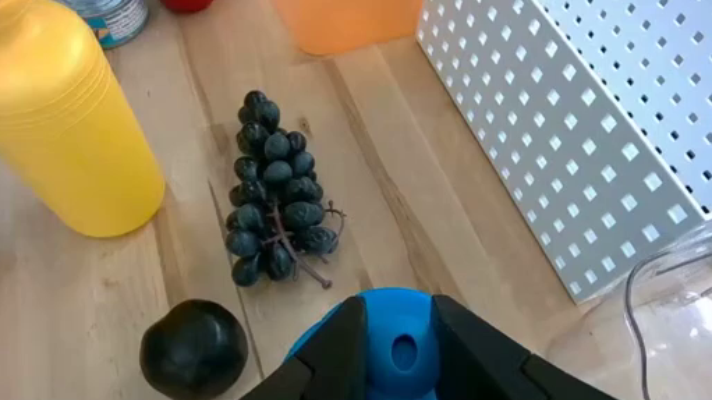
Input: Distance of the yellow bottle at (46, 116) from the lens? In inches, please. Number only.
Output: 8.2
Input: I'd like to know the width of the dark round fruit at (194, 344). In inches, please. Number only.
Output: 2.1
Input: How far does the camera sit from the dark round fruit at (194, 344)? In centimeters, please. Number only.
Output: 23.5
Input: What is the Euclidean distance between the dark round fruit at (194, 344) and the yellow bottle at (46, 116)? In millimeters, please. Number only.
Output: 129
